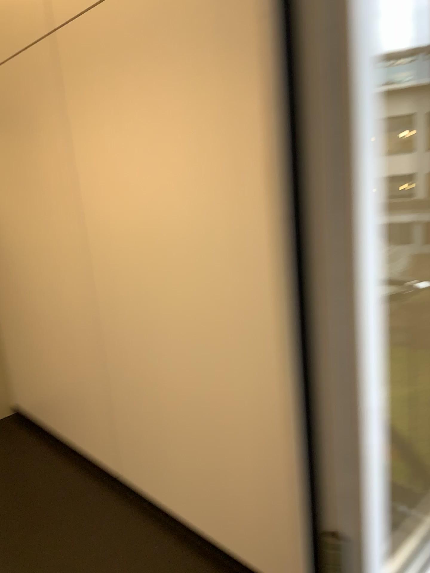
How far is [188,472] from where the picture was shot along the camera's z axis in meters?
1.97

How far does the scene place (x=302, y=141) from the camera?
43 cm

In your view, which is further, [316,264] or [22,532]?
[22,532]

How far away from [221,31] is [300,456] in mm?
1247

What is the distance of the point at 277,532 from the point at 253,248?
993mm

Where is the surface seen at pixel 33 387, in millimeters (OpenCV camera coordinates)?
(-1173, 696, 3105)

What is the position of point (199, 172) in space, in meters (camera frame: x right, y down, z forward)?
(-0.05, -0.35, 1.54)

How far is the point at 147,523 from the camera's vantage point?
7.05ft

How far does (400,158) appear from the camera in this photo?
1029 millimetres

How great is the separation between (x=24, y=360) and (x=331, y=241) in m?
3.07

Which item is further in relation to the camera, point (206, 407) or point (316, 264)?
point (206, 407)

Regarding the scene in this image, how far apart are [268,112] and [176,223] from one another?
0.64 meters

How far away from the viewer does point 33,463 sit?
2729 millimetres

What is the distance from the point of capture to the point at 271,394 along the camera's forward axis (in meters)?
1.51

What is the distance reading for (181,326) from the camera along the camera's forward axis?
1.79m

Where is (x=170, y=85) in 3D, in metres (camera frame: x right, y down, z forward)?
(-0.14, -0.63, 1.55)

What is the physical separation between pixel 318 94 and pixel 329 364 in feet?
0.80

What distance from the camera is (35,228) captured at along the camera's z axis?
255 centimetres

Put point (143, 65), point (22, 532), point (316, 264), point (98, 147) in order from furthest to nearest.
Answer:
point (22, 532), point (98, 147), point (143, 65), point (316, 264)

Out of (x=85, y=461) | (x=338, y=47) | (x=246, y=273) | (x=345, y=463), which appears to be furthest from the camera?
(x=85, y=461)

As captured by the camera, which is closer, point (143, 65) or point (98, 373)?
point (143, 65)

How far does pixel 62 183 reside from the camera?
221 centimetres

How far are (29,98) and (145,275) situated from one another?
1.12 metres
